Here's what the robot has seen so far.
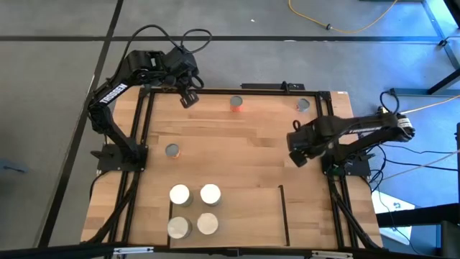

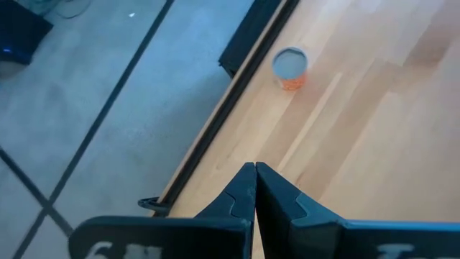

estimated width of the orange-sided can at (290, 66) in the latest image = 6.1cm
